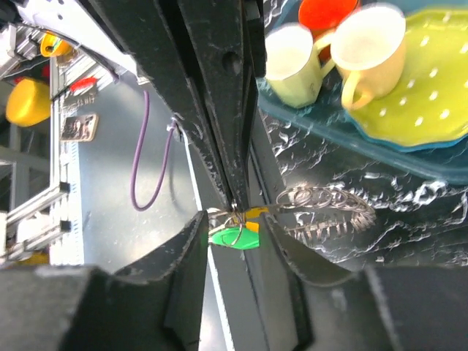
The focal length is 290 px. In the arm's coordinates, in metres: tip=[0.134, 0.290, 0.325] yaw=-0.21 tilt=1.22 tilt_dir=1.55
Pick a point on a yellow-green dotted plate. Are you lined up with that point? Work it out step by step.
Yellow-green dotted plate: pixel (425, 111)
Spot straight below the gripper: (239, 217)
Error right in the image ≈ 0.139 m
Error up in the image ≈ 0.171 m
Image right, in the arm's axes = (cos(yaw), sin(yaw)) = (cos(-0.21), sin(-0.21)) = (0.978, -0.208)
Image up, in the arm's axes = (-sin(yaw), cos(yaw)) = (0.208, 0.978)
Move = error right · image right + error up · image up = 0.139 · (0.978, -0.208) + 0.171 · (0.208, 0.978) = (0.172, 0.138) m
Goal = tip + move = (0.134, 0.290) + (0.172, 0.138) = (0.306, 0.428) m
Distance to move = √(0.172² + 0.138²) = 0.221 m
Lined up (within 0.02 m)? 0.221 ≥ 0.02, so no
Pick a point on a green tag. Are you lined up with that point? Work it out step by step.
Green tag: pixel (223, 238)
Spot straight below the gripper: (239, 217)
Error right in the image ≈ -0.018 m
Error up in the image ≈ -0.008 m
Image right, in the arm's axes = (cos(yaw), sin(yaw)) = (cos(-0.21), sin(-0.21)) = (0.978, -0.208)
Image up, in the arm's axes = (-sin(yaw), cos(yaw)) = (0.208, 0.978)
Move = error right · image right + error up · image up = -0.018 · (0.978, -0.208) + (-0.008) · (0.208, 0.978) = (-0.019, -0.004) m
Goal = tip + move = (0.134, 0.290) + (-0.019, -0.004) = (0.115, 0.286) m
Distance to move = √((-0.019)² + (-0.004)²) = 0.019 m
Lined up (within 0.02 m)? 0.019 < 0.02, so yes
